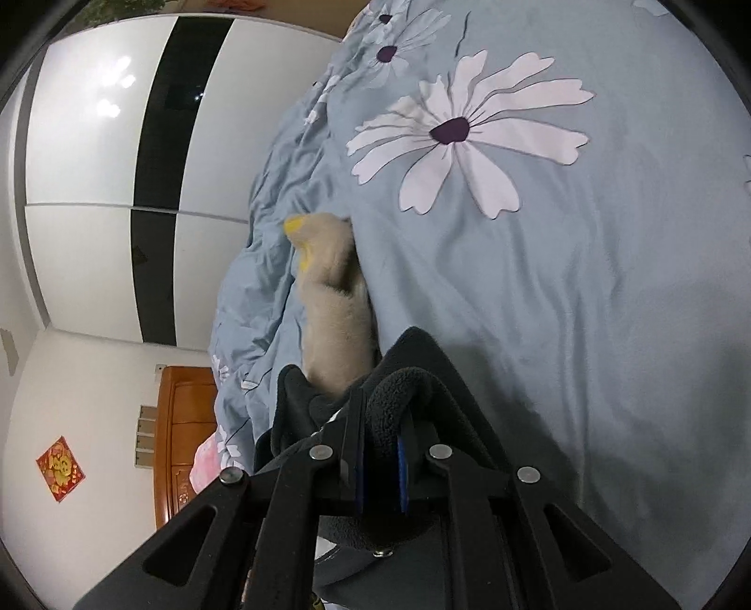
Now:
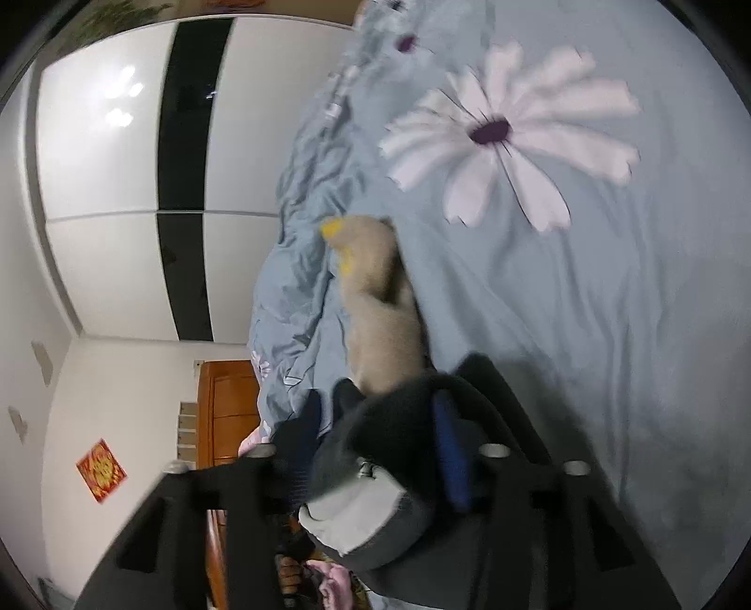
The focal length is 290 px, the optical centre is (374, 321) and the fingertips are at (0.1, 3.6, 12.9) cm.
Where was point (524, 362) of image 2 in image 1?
[473, 345]
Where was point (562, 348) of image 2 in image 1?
[512, 327]
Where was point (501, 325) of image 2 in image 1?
[449, 310]
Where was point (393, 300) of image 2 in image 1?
[346, 291]
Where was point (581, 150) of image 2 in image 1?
[533, 140]
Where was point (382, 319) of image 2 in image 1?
[333, 306]
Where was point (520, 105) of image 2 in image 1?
[480, 106]
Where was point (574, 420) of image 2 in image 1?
[528, 402]
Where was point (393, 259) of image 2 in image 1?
[349, 253]
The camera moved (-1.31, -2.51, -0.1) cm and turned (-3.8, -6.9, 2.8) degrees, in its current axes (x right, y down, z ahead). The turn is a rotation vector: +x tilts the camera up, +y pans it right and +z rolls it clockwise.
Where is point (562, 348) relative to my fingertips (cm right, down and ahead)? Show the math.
Match in image 1: (512, 327)
Lens distortion: too large to triangulate
Estimated depth ≈ 13.7 cm
Right of the camera ≈ 10.6 cm
Down from the camera ≈ 1.5 cm
Offset = (right, down, depth) - fingertips = (10.6, 1.5, 13.7) - (0.1, 3.6, 12.9) = (10.5, -2.1, 0.8) cm
Between the fingers? no
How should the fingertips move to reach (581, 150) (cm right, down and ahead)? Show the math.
Match in image 1: (533, 140)
Lens distortion: large, but it has little effect on this depth
Corrected for the turn = (533, 140) rotated by (3.8, 6.9, -2.8) degrees = (580, 86)
Shift in y = 86 - 150 = -64 px
Pixels from centre = 86 - 321 = -235 px
Depth = (focal length × move down - pixels from centre × move ahead) / shift = (290 × (-2.51) - (-235) × (-0.1)) / (-64) = (-727.9 - 23.5) / (-64) = -751.4 / (-64) = 11.7 cm
Right of the camera ≈ 12.5 cm
Down from the camera ≈ -10.3 cm
Offset = (right, down, depth) - fingertips = (12.5, -10.3, 11.7) - (0.1, 3.6, 12.9) = (12.4, -13.9, -1.2) cm
Between the fingers? no
